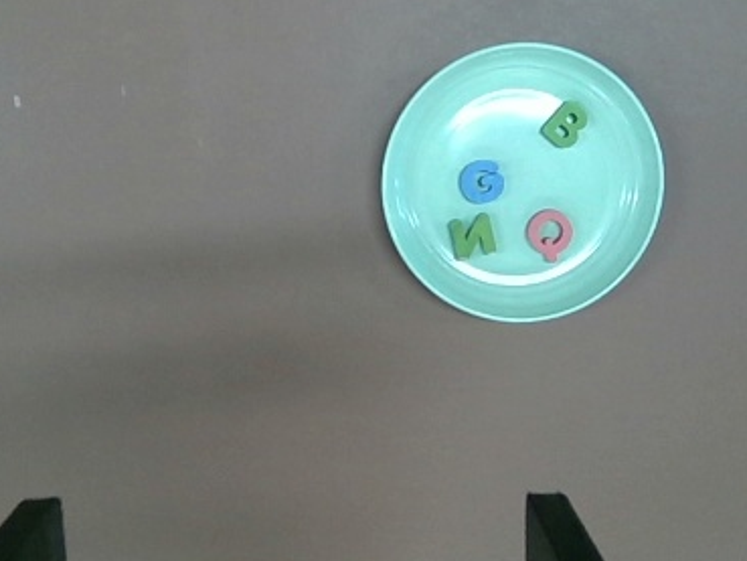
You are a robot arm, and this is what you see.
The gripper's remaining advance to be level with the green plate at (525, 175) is 42cm.
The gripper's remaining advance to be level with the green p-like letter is 41cm.
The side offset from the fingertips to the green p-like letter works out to 11cm to the right.
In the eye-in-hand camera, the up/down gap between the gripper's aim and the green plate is 5cm up.
